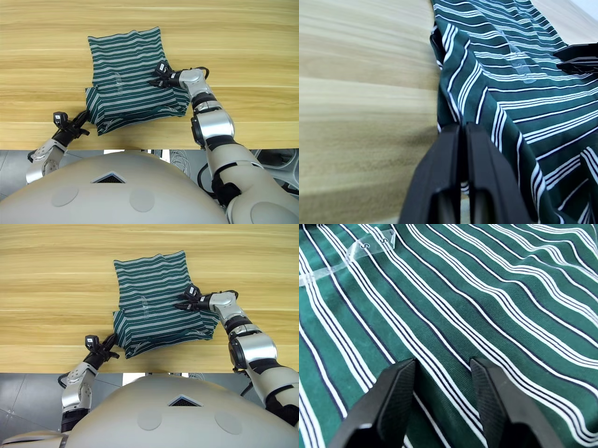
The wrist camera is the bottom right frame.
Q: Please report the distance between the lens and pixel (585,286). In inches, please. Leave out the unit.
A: 4.9
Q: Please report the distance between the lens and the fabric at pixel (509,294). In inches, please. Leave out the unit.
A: 4.7
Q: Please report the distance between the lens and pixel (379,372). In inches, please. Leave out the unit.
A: 3.8
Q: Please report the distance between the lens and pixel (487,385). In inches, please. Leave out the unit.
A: 2.7
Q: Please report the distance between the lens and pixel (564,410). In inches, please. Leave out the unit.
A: 3.3
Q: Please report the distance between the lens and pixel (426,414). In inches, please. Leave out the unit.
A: 3.5
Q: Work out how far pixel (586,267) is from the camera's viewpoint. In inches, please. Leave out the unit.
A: 5.1
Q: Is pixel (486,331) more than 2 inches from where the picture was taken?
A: yep
